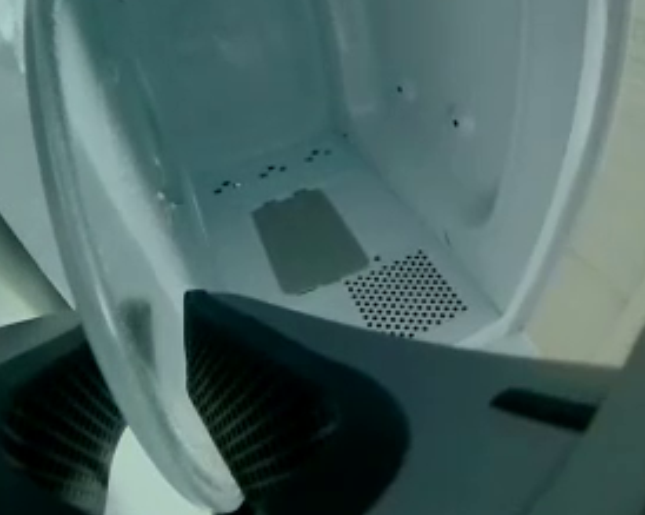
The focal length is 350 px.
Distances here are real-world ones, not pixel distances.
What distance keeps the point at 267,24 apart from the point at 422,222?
8.81 inches

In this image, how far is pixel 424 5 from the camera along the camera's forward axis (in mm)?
208

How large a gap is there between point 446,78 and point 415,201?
11.3 centimetres

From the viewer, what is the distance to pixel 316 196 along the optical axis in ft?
1.164

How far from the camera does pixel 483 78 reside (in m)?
0.203

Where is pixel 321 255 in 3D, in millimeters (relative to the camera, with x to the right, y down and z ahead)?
(-1, -2, 311)

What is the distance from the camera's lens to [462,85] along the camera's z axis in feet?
0.731

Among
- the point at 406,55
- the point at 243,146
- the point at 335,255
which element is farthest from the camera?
the point at 243,146

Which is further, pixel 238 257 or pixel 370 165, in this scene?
pixel 370 165

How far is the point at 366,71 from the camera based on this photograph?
31.4cm

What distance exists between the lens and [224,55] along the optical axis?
0.946ft

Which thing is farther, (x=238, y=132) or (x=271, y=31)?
(x=238, y=132)

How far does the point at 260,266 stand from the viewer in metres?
0.306

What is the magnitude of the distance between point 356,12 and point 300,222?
0.631 ft

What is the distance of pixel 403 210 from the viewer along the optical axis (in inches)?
13.13

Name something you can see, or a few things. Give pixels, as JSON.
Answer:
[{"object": "clear glass turntable plate", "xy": [85, 142]}]

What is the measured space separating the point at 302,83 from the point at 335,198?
0.404 feet

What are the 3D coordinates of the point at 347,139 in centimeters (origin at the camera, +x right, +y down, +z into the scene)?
(3.2, -12.3, 39.1)
